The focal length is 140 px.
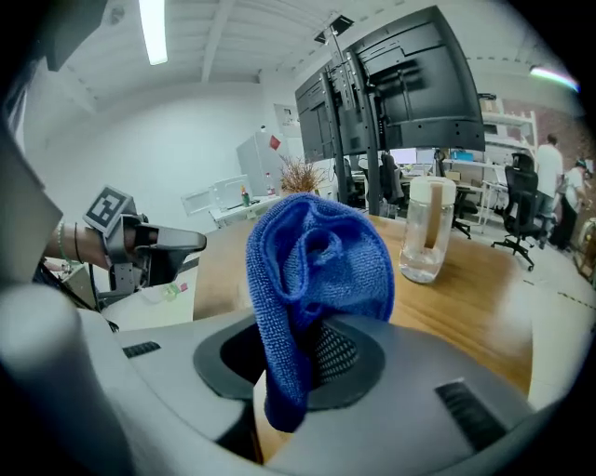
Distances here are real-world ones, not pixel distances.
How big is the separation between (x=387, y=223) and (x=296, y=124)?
2480 mm

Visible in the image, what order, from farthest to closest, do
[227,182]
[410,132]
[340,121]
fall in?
1. [227,182]
2. [340,121]
3. [410,132]

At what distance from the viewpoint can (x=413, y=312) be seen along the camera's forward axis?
0.147 metres

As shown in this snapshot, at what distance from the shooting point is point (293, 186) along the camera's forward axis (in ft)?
1.979

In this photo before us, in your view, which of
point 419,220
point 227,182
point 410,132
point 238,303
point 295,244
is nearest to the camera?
point 295,244

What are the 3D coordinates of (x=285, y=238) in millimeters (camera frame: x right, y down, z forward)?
(-6, 1, 84)

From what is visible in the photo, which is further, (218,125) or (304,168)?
(218,125)

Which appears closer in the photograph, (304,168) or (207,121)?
(304,168)

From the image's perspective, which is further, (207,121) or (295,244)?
(207,121)

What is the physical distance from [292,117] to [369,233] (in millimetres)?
2735

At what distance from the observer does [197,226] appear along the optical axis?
181.6 cm

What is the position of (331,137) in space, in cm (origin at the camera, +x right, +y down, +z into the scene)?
(19.6, -55.2, 66.5)

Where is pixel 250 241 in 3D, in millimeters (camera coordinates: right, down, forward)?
(-25, 2, 75)

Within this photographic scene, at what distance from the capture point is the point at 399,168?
1.489 m

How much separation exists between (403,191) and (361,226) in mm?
2289

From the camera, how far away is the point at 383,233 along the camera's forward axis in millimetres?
355

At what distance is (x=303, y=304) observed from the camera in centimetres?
7.7

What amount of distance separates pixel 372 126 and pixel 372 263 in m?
0.695

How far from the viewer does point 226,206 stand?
1.116 meters

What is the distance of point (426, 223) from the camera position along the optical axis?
142mm

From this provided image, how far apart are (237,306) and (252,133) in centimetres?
235.8

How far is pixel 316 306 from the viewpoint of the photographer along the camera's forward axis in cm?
8.1

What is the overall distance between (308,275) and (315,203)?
4.5cm
